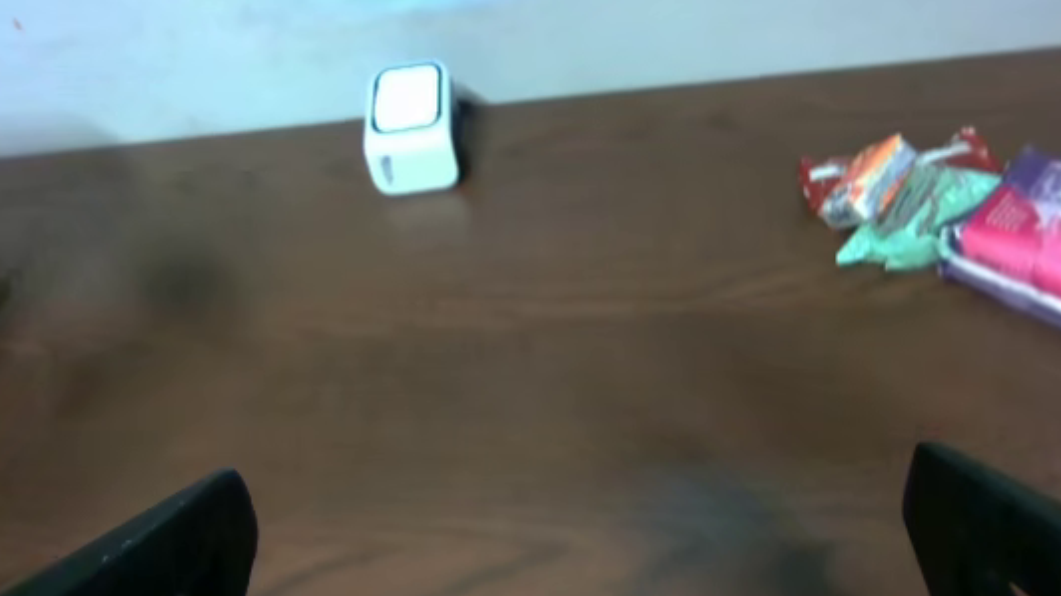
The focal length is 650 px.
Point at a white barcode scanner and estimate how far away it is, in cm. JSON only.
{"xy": [411, 150], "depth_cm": 62.3}
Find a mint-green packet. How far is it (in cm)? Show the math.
Location: (894, 242)
Edge pixels: (894, 197), (940, 241)
Apparent size = sqrt((940 - 894)**2 + (241 - 197)**2) = 64 px
Actual size ~ 4.8 cm
Depth = focal length * actual size / apparent size = 650 * 4.8 / 64 = 48.8 cm
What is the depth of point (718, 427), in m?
0.43
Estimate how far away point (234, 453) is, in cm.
47.4
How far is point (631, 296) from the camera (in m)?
0.52
